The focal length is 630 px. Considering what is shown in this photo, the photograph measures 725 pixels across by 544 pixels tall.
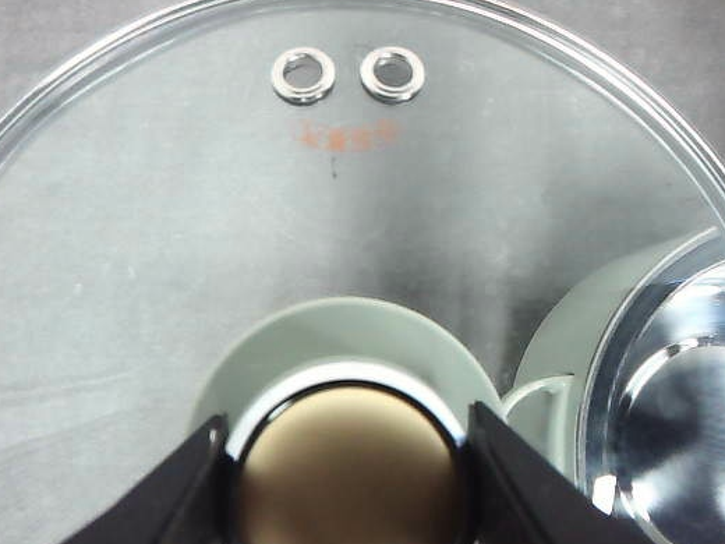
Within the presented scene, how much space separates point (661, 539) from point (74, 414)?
0.35 meters

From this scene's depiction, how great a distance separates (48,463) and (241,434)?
0.37 meters

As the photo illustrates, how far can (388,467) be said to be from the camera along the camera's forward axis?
0.352ft

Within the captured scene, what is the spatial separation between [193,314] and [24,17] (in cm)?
26.4

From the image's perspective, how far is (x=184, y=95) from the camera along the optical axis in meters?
0.47

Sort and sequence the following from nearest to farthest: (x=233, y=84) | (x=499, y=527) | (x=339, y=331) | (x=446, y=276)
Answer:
(x=499, y=527) → (x=339, y=331) → (x=446, y=276) → (x=233, y=84)

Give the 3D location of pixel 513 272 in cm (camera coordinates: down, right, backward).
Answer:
(0.0, 10.5, -43.8)

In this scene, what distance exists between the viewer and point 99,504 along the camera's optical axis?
1.331ft

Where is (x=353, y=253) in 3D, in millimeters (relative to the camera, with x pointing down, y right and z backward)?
(-13, -6, -441)

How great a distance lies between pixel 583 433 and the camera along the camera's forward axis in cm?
28.1

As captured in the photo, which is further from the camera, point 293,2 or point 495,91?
point 495,91

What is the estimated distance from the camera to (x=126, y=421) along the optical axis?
41.7 centimetres

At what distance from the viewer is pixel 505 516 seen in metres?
0.10

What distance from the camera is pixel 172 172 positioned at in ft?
1.49

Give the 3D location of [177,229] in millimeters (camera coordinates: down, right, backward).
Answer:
(-30, -130, -444)

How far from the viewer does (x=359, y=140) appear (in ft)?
1.50

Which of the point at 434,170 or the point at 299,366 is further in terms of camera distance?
the point at 434,170

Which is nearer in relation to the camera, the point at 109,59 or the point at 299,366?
the point at 299,366

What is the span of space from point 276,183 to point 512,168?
0.553 ft

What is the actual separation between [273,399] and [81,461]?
360 mm

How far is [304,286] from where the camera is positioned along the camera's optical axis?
0.44m

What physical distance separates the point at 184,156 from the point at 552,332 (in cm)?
28.0

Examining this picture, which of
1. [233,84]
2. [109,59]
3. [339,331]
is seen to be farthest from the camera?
[233,84]
